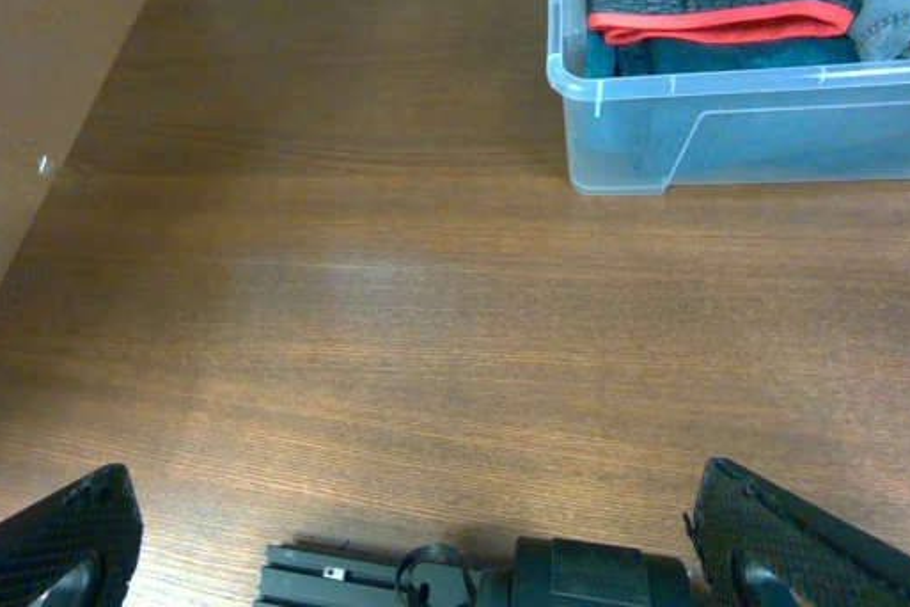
Query: Aligning with the container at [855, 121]. Lateral correction? Vertical correction, in cm? Round it.
Result: Right 28 centimetres, up 1 centimetre
Query: remaining gripper advance to the container, in cm? Round it.
Result: 31 centimetres
